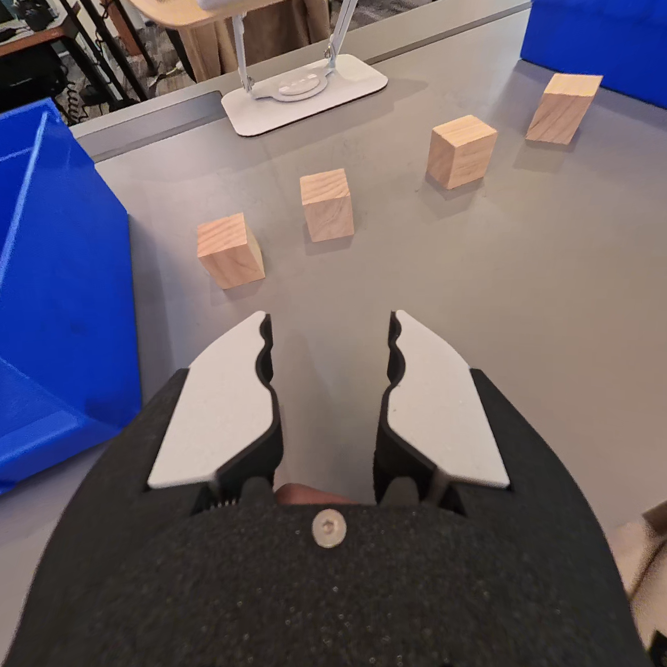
**Estimate depth: the spot at pixel 23,23. Measure in centimeters. Return JSON.**
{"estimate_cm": 157.4}

**Estimate depth: the spot at pixel 431,205. Measure in centimeters. Return JSON.**
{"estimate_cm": 25.6}

**Estimate depth: the spot at pixel 206,410. Measure in centimeters. Return JSON.**
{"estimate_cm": 7.6}

**Estimate depth: the spot at pixel 415,130. Measure in centimeters. Return JSON.**
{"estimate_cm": 32.3}

